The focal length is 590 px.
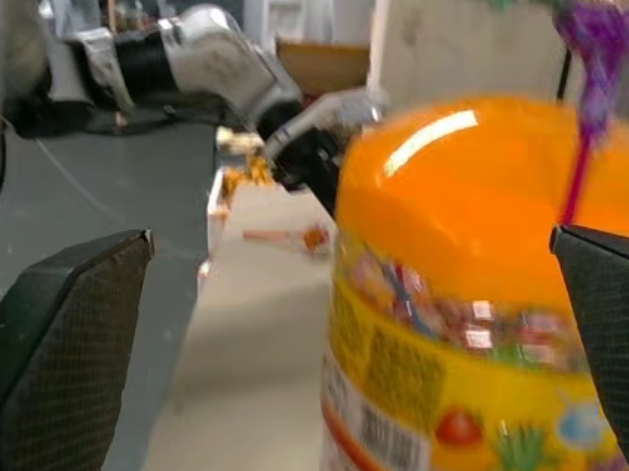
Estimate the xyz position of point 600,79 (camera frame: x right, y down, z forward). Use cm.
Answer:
(7.2, -4.0, 14.4)

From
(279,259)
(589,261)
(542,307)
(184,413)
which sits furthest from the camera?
(279,259)

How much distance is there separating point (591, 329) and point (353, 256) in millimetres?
125

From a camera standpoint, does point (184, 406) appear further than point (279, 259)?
No

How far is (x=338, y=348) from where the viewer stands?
9.13 inches

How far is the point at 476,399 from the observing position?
0.188 meters

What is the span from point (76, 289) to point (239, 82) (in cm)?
39.7

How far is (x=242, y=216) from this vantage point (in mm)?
630

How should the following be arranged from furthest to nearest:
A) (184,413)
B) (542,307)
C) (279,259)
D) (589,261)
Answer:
(279,259) > (184,413) > (542,307) > (589,261)

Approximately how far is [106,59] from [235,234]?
0.219 meters

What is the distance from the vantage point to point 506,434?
19.0 cm

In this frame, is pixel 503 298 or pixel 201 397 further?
pixel 201 397

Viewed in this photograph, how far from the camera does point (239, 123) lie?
0.480 m

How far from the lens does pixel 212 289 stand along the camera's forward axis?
49.3cm

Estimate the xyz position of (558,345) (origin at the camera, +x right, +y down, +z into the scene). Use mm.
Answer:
(73, 33, 175)

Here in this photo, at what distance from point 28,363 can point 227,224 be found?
1.817ft

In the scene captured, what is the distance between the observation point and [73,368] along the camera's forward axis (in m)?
0.071

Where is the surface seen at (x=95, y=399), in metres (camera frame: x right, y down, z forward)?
(-0.028, 0.021, 0.077)

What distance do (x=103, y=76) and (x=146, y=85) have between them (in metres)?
0.031

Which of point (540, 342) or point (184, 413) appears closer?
point (540, 342)

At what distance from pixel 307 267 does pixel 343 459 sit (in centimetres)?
29.8

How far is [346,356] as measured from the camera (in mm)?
224

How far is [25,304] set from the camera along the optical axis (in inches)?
2.77
